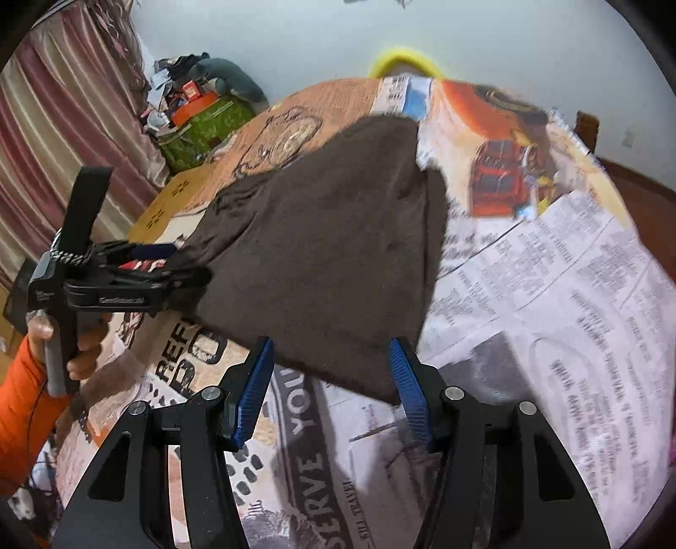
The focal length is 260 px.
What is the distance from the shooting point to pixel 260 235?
19.9 cm

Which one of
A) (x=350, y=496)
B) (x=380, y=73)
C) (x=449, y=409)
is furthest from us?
(x=380, y=73)

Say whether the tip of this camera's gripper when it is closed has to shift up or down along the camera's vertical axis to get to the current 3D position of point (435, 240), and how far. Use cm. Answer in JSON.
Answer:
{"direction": "up", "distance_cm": 6.1}

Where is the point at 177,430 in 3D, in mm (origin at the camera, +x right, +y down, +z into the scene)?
(-48, 47, 62)

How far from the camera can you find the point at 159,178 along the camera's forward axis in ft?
4.233

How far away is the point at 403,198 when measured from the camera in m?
0.172

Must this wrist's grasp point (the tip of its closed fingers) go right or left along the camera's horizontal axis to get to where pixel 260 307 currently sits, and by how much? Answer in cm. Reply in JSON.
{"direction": "left", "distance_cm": 4.7}

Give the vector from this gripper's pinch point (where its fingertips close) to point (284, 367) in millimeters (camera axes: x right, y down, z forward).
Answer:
(-28, 14, 17)

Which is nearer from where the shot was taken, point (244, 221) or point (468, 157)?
point (468, 157)

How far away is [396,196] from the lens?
0.569ft

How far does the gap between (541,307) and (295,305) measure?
14.3 cm

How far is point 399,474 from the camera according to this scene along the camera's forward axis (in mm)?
93

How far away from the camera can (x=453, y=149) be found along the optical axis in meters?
0.191

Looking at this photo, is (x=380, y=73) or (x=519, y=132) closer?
(x=519, y=132)

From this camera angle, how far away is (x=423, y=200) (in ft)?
0.541

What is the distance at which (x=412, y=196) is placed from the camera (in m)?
0.170

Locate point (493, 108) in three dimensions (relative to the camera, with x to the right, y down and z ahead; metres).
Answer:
(0.270, -0.287, 0.299)

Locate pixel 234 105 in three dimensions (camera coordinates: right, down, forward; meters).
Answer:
(-0.546, -0.992, 1.154)

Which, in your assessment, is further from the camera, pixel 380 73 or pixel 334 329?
pixel 380 73

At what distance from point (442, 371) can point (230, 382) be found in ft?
0.304

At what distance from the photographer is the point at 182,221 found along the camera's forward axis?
446 millimetres

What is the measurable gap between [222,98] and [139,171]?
665 millimetres

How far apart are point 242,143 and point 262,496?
63.3cm

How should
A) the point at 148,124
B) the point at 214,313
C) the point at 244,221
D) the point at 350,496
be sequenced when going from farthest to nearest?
1. the point at 148,124
2. the point at 244,221
3. the point at 214,313
4. the point at 350,496

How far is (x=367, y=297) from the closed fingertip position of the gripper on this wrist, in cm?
3.7

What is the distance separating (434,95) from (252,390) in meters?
0.513

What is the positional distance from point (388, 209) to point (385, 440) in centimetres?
14.1
